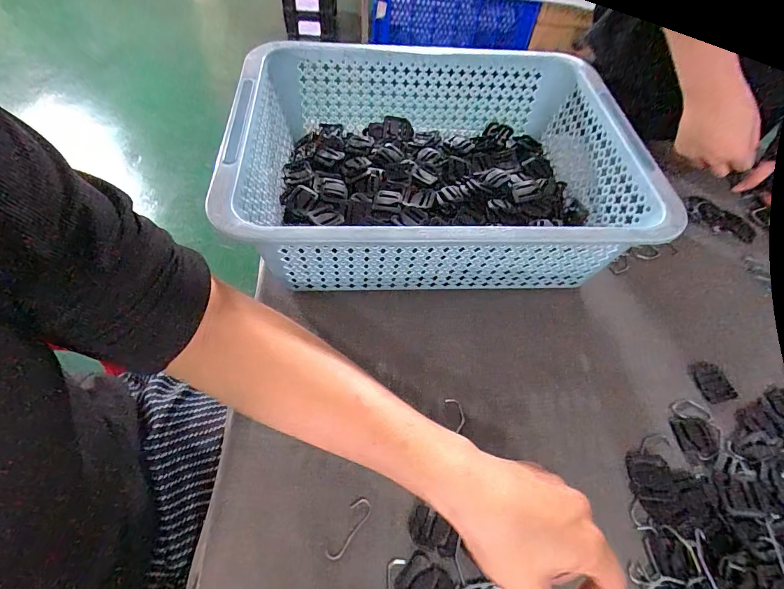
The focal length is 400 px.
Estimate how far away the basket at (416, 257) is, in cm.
43.2
